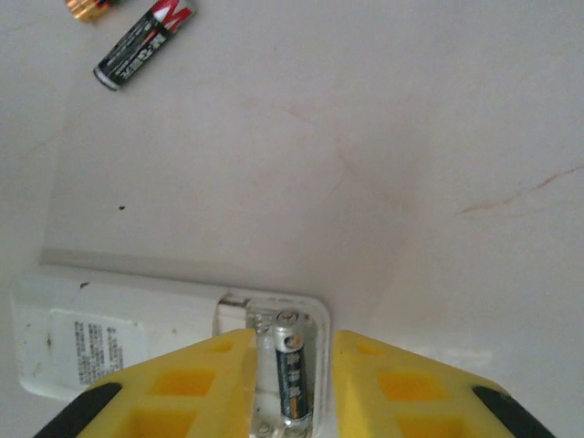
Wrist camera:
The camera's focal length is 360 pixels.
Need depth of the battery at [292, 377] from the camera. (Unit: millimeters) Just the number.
114
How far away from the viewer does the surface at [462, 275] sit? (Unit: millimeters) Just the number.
111
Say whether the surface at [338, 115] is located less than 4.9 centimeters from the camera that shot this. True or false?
false
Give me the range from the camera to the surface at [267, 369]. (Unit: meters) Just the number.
0.116
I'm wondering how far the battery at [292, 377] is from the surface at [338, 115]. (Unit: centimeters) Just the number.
8.5
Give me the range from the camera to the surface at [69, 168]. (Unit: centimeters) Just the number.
14.1
